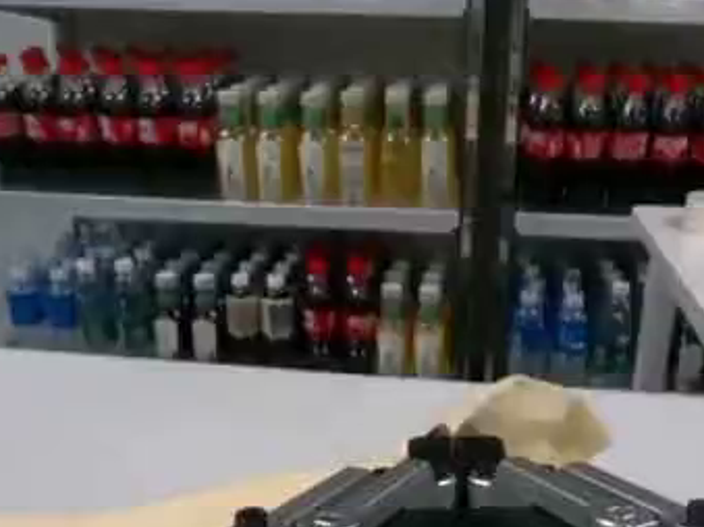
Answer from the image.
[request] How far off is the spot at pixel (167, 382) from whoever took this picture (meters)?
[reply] That's 0.489 m.
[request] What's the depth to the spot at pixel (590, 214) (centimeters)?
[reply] 115.0 cm from the camera.
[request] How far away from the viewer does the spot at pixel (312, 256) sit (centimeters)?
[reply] The spot at pixel (312, 256) sits about 132.2 cm away.
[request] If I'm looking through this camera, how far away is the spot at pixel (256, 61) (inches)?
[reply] About 59.4 in from the camera.
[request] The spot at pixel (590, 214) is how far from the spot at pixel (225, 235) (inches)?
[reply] I'd say 30.6 in.
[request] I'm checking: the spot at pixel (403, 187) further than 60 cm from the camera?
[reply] yes
